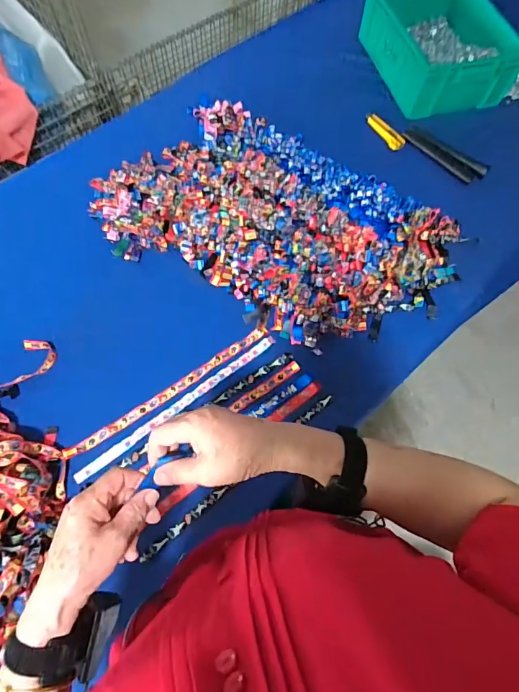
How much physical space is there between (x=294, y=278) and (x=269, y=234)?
0.129 meters

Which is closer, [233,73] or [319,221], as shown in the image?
[319,221]

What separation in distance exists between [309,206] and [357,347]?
371 mm

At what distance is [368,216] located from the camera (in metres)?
0.972

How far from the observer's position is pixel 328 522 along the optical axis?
35.6cm

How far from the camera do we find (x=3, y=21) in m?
1.595

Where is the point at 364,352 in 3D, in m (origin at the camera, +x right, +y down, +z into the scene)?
(0.222, 0.012, 0.862)

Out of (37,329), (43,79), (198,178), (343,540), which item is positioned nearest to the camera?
(343,540)

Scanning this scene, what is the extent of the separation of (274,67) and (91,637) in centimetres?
143.1

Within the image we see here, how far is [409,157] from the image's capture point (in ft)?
3.502

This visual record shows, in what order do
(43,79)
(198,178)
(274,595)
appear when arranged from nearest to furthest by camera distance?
(274,595)
(198,178)
(43,79)

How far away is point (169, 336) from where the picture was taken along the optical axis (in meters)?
0.951

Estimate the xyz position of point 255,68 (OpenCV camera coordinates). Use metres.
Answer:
(-0.011, -0.846, 1.237)

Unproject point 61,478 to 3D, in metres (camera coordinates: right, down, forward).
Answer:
(-0.357, 0.239, 0.738)

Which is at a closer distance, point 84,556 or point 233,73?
point 84,556

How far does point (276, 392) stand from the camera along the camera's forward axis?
814 millimetres

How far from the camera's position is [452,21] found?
1215 mm

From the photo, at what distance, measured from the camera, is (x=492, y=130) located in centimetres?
108.1

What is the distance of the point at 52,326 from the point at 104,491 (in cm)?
61.6

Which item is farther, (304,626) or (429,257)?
(429,257)

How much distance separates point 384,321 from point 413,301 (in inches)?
3.23

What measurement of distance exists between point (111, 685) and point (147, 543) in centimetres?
50.1

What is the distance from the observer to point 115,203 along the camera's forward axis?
38.40 inches
